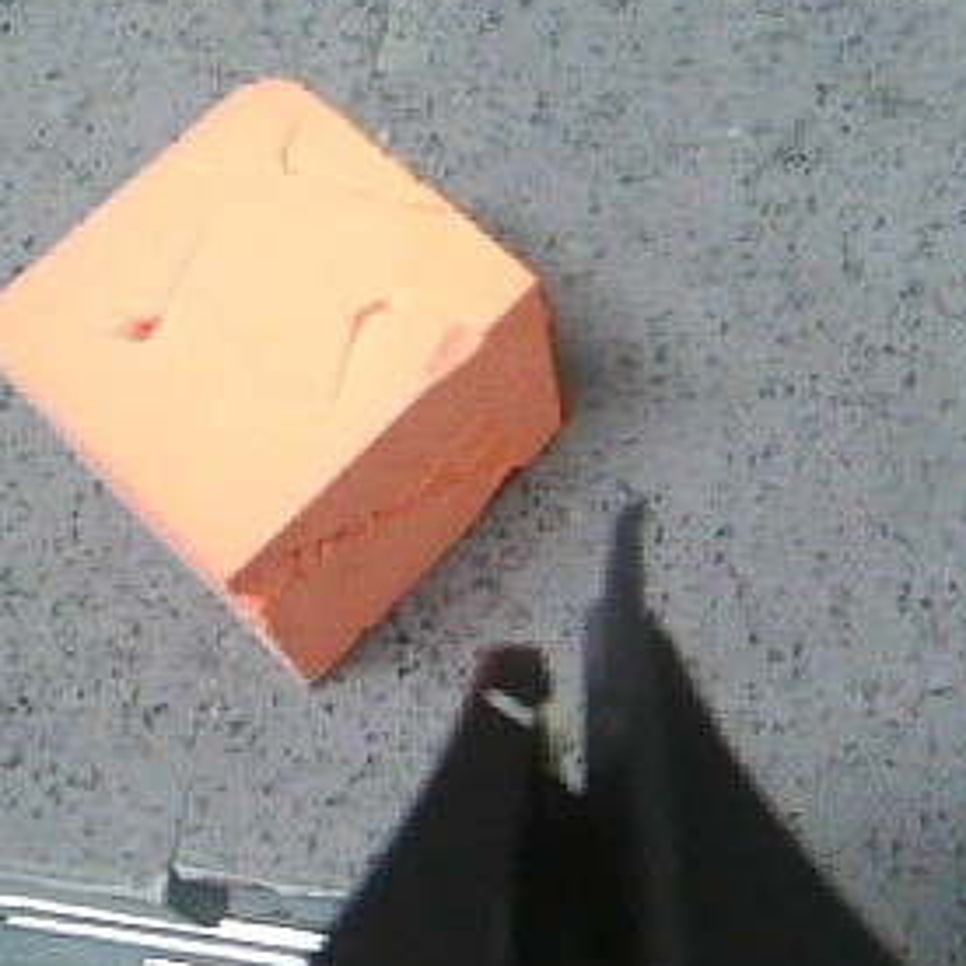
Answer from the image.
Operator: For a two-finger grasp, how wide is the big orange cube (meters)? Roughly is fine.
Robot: 0.08 m
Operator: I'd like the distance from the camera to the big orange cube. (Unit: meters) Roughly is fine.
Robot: 0.25 m
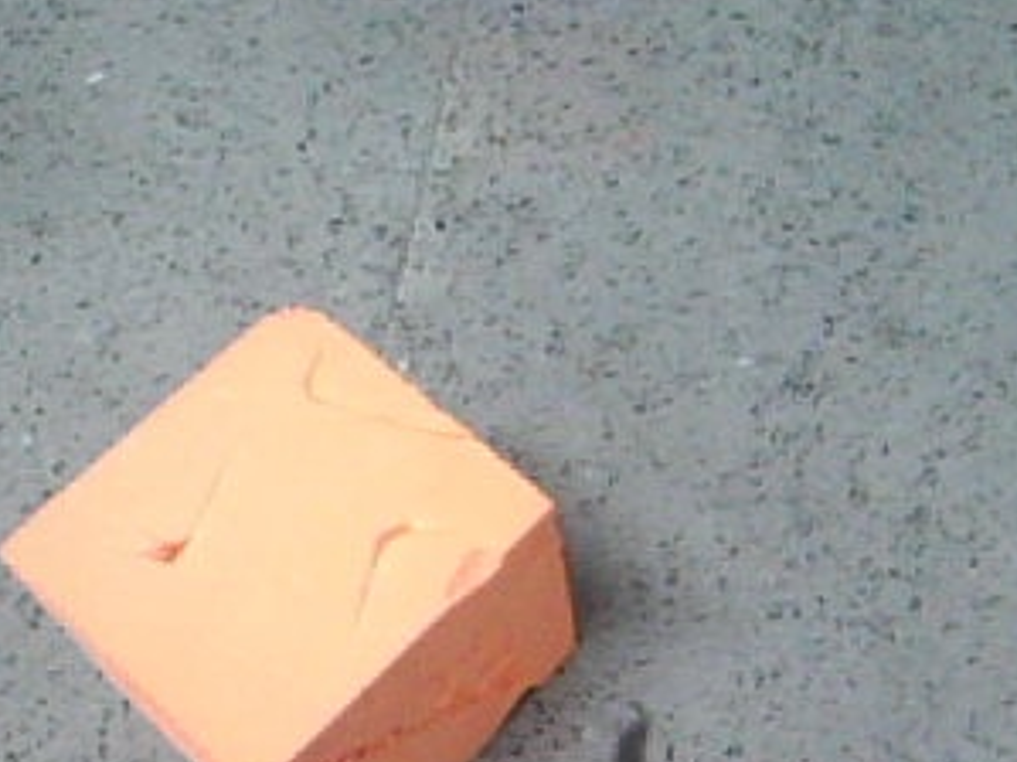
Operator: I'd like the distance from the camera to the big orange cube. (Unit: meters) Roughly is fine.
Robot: 0.25 m
